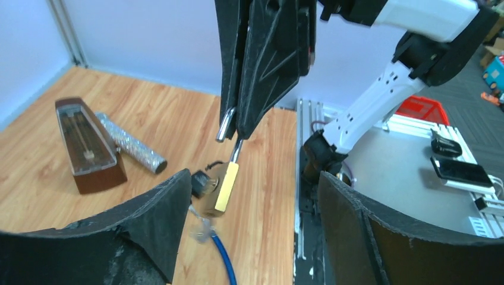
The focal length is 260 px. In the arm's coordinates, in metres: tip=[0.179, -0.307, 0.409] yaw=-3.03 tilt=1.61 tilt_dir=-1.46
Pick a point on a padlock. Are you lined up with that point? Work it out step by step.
Padlock: at (223, 186)
Where the gripper would land if it went straight down: below the picture
Gap right in the picture ≈ -0.017 m
Gap up in the picture ≈ -0.006 m (as if seen from straight overhead; perspective puts the point's pixel above the landing spot)
Picture right, in the arm's axes = (cos(yaw), sin(yaw)) = (cos(-3.03), sin(-3.03)) = (-0.994, -0.111)
Picture up, in the arm's axes = (-sin(yaw), cos(yaw)) = (0.111, -0.994)
Move = gap right * picture right + gap up * picture up = -0.017 * (-0.994, -0.111) + (-0.006) * (0.111, -0.994) = (0.016, 0.008) m
New position = tip + move = (0.179, -0.307) + (0.016, 0.008) = (0.195, -0.299) m
Distance to move = sqrt(0.016^2 + 0.008^2) = 0.018 m
Lined up (within 0.02 m)? 0.018 < 0.02, so yes
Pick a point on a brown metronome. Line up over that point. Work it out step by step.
Brown metronome: at (88, 146)
Where the gripper would land if it went straight down: below the picture
Gap right in the picture ≈ -0.275 m
Gap up in the picture ≈ 0.224 m
Picture right, in the arm's axes = (cos(yaw), sin(yaw)) = (cos(-3.03), sin(-3.03)) = (-0.994, -0.111)
Picture up, in the arm's axes = (-sin(yaw), cos(yaw)) = (0.111, -0.994)
Move = gap right * picture right + gap up * picture up = -0.275 * (-0.994, -0.111) + 0.224 * (0.111, -0.994) = (0.298, -0.192) m
New position = tip + move = (0.179, -0.307) + (0.298, -0.192) = (0.477, -0.499) m
Distance to move = sqrt(0.298^2 + (-0.192)^2) = 0.354 m
Lined up to begin with (within 0.02 m)? 0.354 >= 0.02, so no
